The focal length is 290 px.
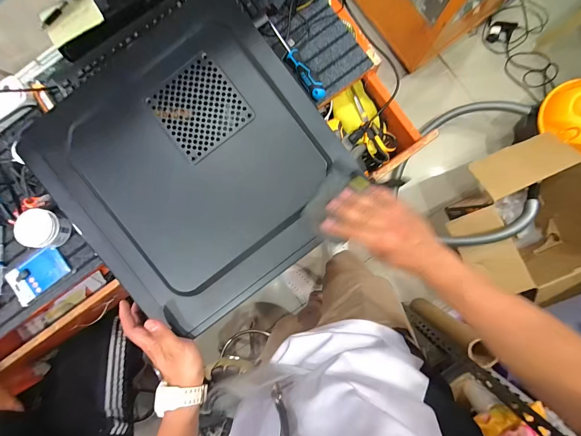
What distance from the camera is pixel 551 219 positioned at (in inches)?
46.67

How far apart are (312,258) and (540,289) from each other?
2.688ft

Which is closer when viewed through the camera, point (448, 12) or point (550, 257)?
point (448, 12)

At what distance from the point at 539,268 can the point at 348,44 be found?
1.175 meters

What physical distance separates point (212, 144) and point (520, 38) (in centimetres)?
177.0

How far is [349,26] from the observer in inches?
24.82

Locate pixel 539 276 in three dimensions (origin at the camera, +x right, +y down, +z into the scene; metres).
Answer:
(0.994, 0.234, 1.145)

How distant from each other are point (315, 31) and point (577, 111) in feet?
3.606

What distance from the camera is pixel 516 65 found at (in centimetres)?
140.6

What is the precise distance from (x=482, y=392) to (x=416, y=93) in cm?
136.7

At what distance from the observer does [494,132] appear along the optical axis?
139.4cm

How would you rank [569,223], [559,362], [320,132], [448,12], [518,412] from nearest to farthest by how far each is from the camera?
[559,362] → [320,132] → [518,412] → [448,12] → [569,223]

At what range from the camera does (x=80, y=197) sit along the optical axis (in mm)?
445

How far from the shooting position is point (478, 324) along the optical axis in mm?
375

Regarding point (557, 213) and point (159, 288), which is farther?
point (557, 213)

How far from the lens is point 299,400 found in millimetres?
350

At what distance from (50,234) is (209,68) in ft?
1.564

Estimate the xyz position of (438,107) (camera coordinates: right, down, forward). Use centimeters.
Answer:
(78.6, -58.9, 152.1)

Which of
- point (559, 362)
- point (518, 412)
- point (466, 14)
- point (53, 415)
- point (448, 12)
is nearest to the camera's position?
point (559, 362)

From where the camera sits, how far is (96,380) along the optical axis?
32.45 inches

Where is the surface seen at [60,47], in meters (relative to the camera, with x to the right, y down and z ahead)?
(-0.468, -0.345, 0.582)

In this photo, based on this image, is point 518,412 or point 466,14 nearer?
point 518,412

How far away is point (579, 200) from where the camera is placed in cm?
105.8
